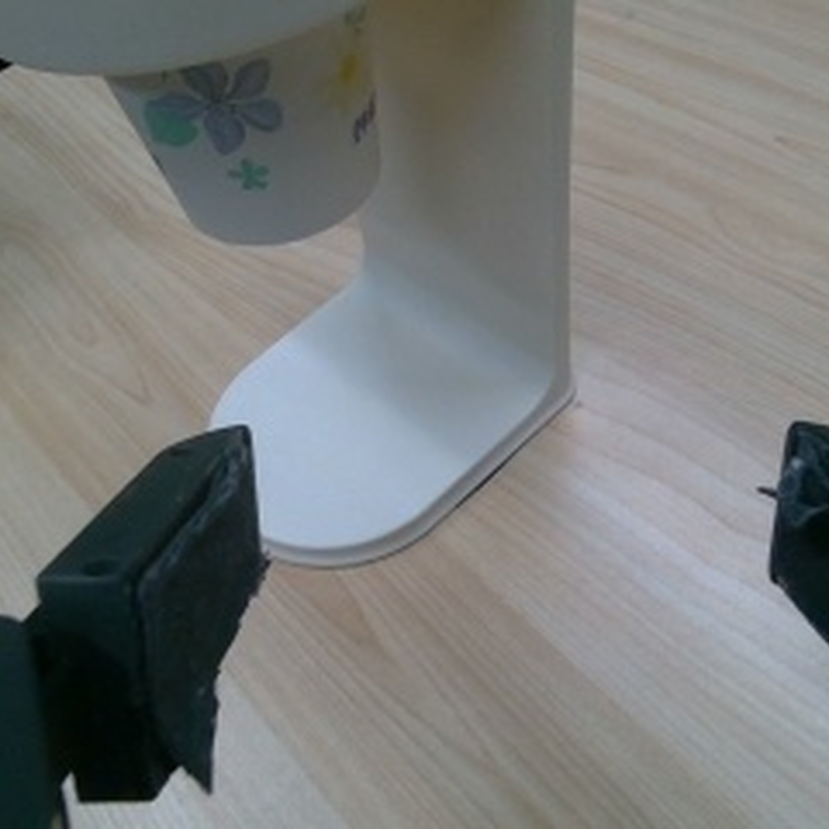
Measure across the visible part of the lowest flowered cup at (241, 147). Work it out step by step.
True size ≈ 5.0 cm
Opposite edges: (163, 171), (375, 107)
Size in the image = √((375 - 163)² + (171 - 107)²) = 221 px
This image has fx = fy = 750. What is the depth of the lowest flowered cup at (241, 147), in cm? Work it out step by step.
Depth = focal length × true size / size in the image = 750 × 5.0 / 221 = 17.0 cm
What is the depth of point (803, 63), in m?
0.388
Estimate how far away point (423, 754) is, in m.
0.215
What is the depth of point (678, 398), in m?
0.276
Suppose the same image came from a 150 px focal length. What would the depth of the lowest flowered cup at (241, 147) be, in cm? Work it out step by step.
Depth = focal length × true size / size in the image = 150 × 5.0 / 221 = 3.4 cm
